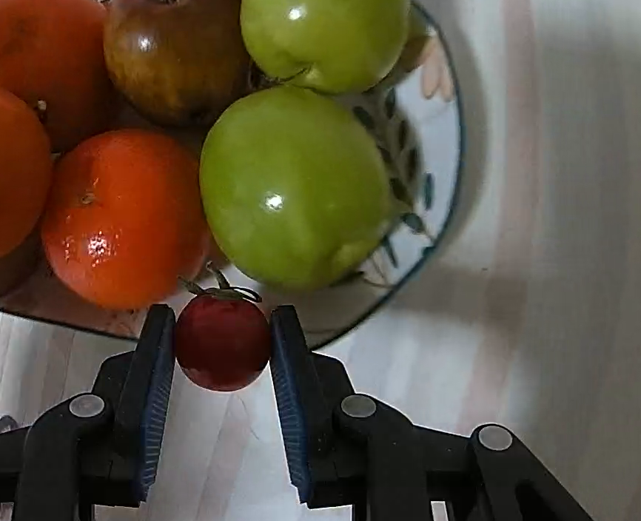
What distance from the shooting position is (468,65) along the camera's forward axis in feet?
0.530

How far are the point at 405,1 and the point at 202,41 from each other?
0.214 ft

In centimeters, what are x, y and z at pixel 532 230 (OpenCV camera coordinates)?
(7.6, -0.8, 14.9)

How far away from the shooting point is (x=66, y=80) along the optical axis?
137mm

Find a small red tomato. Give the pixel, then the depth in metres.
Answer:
[222,342], 0.107 metres

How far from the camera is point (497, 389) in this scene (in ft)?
0.476

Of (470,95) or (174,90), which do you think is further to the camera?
(470,95)

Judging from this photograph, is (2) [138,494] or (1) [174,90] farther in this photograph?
(1) [174,90]

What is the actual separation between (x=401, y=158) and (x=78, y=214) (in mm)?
105

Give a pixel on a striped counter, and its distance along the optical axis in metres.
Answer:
(594, 144), 0.147 metres

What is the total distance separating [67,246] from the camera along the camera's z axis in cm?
12.7

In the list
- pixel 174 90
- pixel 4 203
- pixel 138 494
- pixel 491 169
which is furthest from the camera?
pixel 491 169

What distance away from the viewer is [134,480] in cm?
6.3

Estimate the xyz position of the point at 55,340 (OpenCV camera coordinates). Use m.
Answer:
(-0.121, 0.041, 0.187)

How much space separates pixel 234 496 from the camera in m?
0.159

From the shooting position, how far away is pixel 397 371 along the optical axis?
0.154 meters

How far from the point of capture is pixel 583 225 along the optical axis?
0.476 ft

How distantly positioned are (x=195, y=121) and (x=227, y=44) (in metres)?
0.030

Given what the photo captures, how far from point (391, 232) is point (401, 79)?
0.177ft
